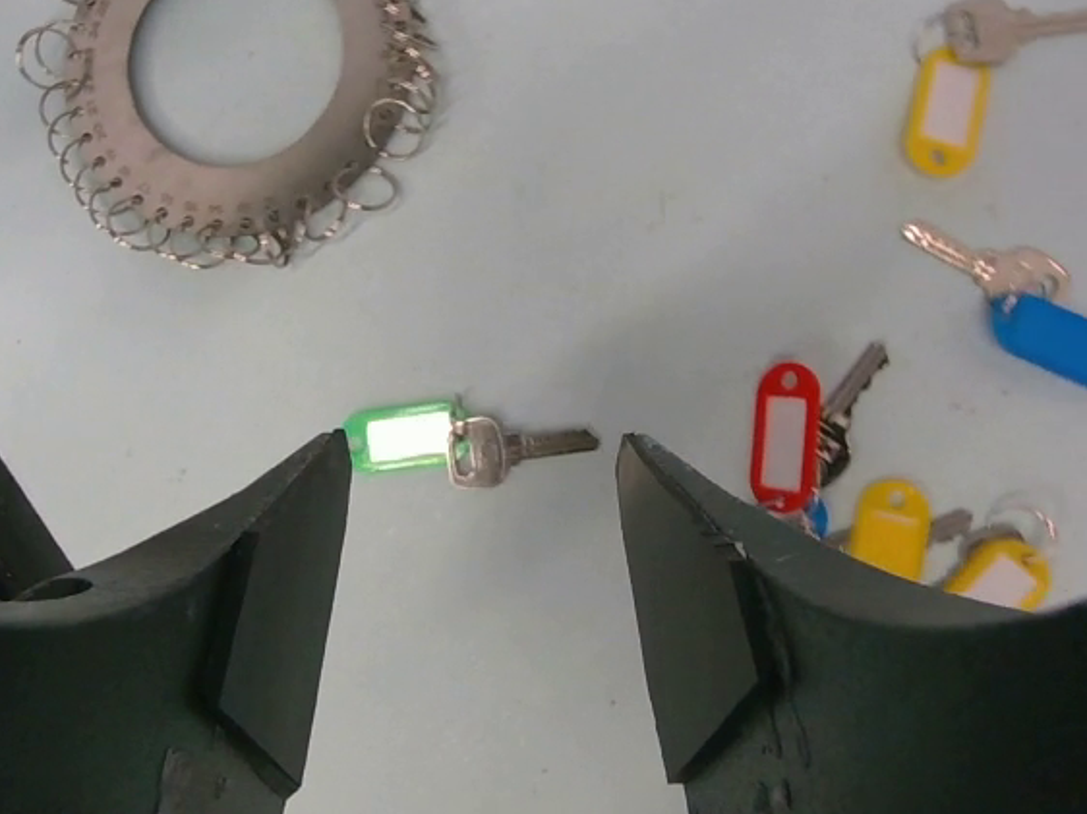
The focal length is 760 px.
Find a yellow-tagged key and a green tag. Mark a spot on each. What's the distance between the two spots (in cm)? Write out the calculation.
Yellow-tagged key: at (950, 93), depth ≈ 24.9 cm
Green tag: at (405, 436), depth ≈ 27.0 cm
Gap in the image plane ≈ 21.7 cm
Depth gap = 27.0 - 24.9 = 2.1 cm
Total distance = √(gap in the image plane² + depth gap²) = √(21.7² + 2.1²) = 21.8 cm
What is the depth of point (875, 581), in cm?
7.8
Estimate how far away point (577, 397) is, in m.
0.264
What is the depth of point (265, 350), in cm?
28.0
